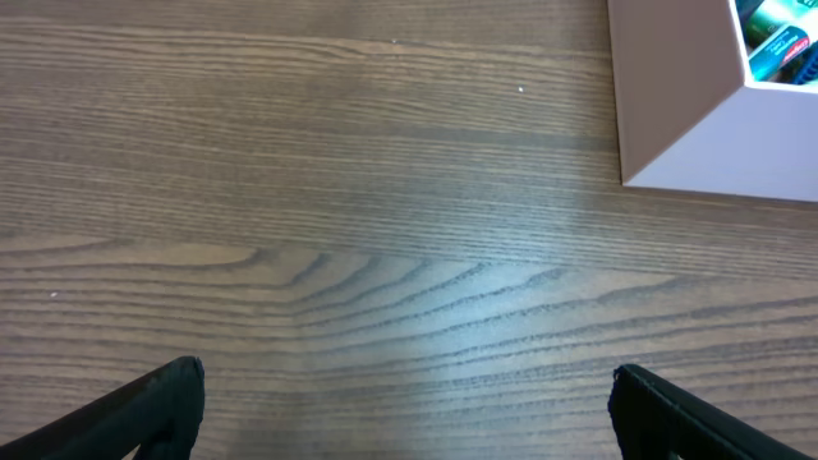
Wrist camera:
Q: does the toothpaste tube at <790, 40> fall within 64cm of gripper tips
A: Yes
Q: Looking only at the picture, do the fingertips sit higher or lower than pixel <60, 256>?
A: Lower
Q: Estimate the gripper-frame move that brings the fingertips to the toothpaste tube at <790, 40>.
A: Right 23.5cm, up 6.6cm, forward 21.0cm
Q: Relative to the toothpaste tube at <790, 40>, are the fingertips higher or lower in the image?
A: Lower
